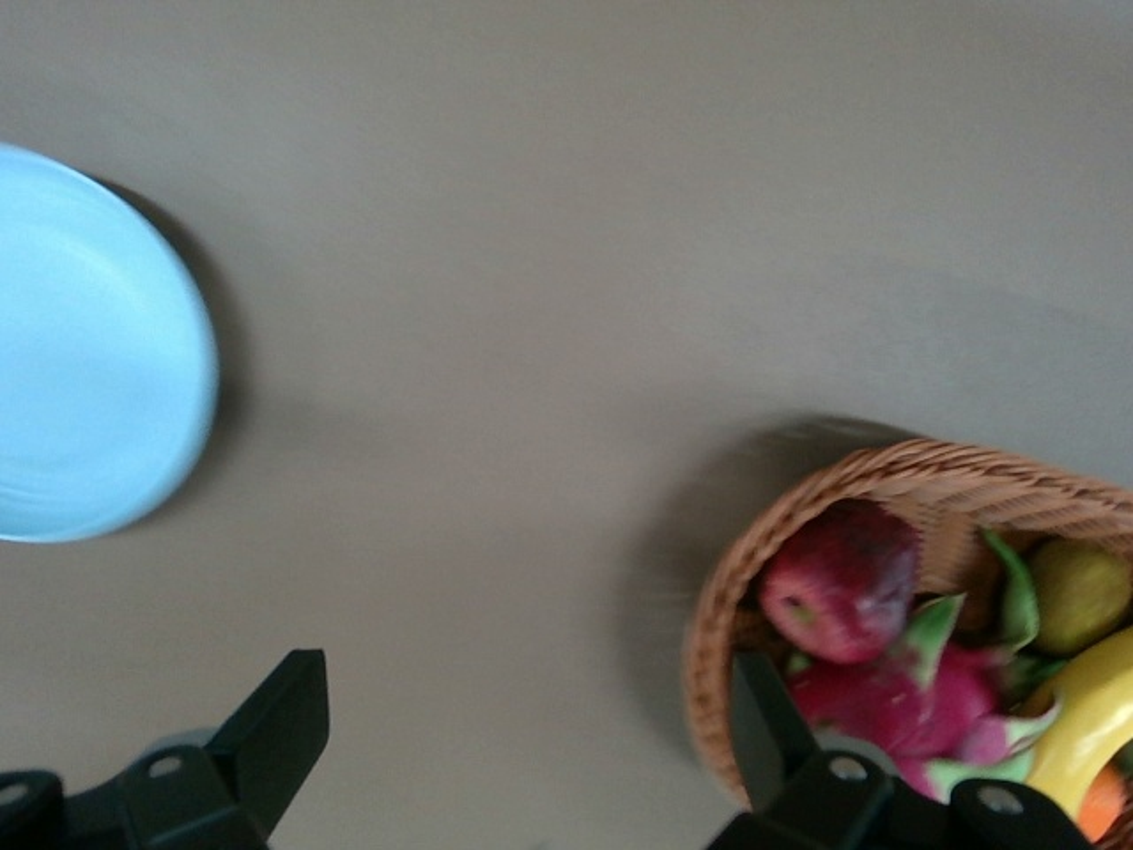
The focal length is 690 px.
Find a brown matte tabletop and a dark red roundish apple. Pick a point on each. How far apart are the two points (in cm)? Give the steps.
Brown matte tabletop: at (585, 266), depth: about 37.6 cm
Dark red roundish apple: at (836, 581), depth: about 33.3 cm
Offset across the image: about 20.4 cm
Depth offset = 37.6 - 33.3 = 4.3 cm
Straight-line distance = sqrt(offset across the image^2 + depth offset^2) = sqrt(20.4^2 + 4.3^2) = 20.8 cm
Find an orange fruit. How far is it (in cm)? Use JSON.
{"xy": [1102, 806], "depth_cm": 38.2}
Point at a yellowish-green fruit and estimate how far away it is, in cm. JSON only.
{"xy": [1080, 594], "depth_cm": 37.6}
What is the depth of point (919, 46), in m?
0.365
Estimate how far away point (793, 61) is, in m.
0.362
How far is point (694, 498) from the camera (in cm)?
40.6
